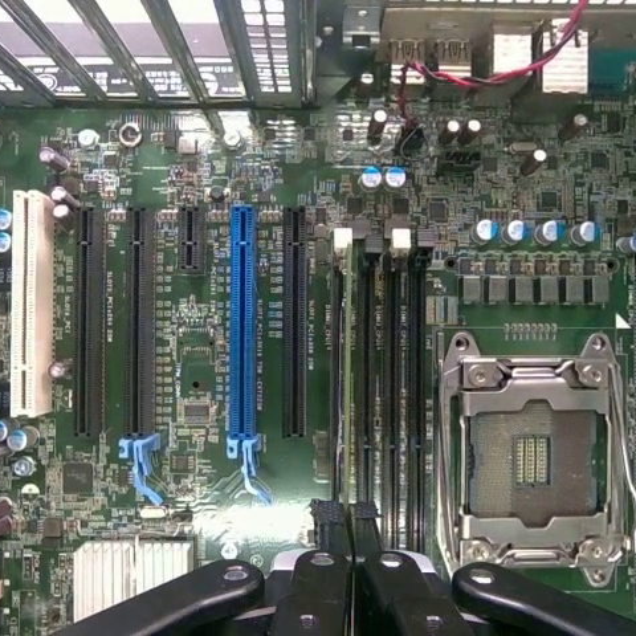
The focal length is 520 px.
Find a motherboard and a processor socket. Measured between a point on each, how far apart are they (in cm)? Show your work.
Motherboard: pixel (342, 304), depth ≈ 20.8 cm
Processor socket: pixel (534, 480), depth ≈ 20.8 cm
Offset in the image plane ≈ 10.5 cm
Depth offset = 20.8 - 20.8 = 0.0 cm
Total distance = √(offset in the image plane² + depth offset²) = √(10.5² + 0.0²) = 10.5 cm
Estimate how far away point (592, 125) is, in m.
0.214
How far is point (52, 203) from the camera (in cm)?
20.5
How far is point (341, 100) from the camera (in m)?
0.213
